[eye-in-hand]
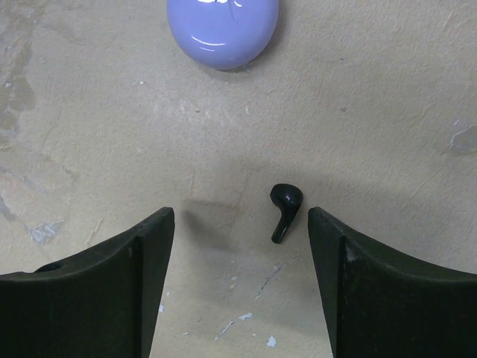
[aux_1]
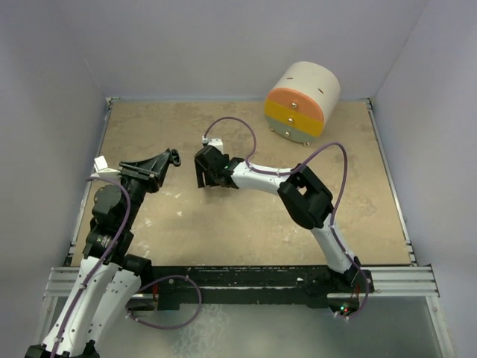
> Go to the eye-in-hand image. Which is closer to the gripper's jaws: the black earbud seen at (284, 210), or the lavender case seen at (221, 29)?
The black earbud
